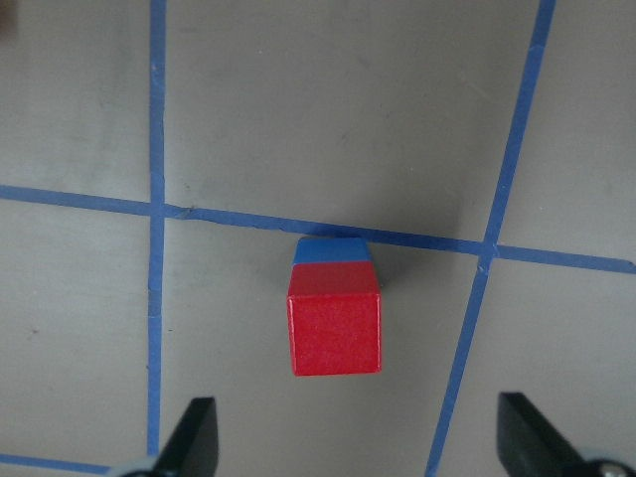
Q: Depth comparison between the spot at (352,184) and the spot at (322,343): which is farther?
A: The spot at (352,184)
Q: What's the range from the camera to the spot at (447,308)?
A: 34.3 cm
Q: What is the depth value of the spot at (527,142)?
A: 30.6 cm
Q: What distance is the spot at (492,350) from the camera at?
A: 35.3 cm
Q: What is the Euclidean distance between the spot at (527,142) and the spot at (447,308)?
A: 12.9 cm
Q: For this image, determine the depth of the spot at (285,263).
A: 33.5 cm
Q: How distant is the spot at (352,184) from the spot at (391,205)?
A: 3.1 cm
